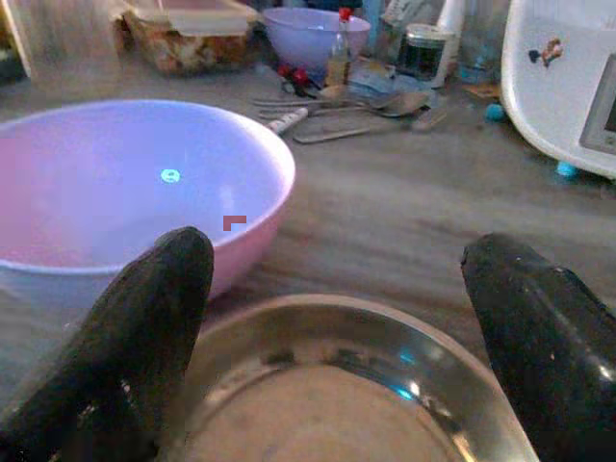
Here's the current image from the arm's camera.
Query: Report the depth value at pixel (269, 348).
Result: 163 mm
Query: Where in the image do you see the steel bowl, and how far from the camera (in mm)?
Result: (338, 395), 156 mm
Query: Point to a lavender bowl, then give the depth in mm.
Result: (125, 188), 222 mm
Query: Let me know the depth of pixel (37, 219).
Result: 189 mm
